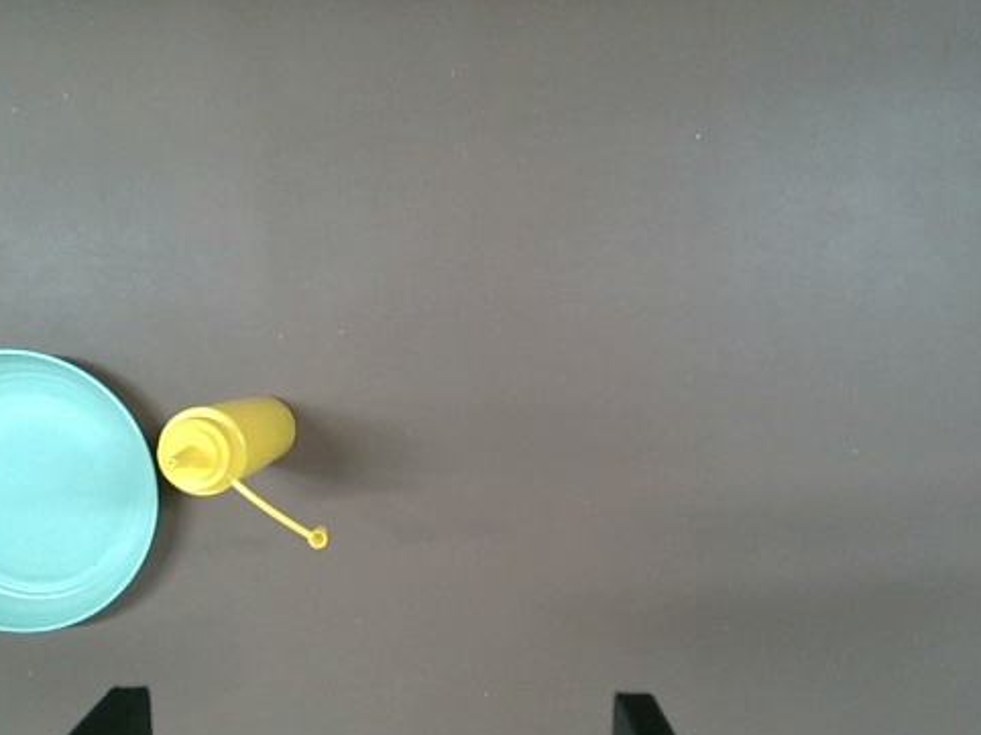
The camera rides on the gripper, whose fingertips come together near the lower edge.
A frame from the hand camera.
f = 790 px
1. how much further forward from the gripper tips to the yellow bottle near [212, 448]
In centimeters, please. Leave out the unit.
24.8
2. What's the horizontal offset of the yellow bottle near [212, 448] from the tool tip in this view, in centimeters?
left: 10.5
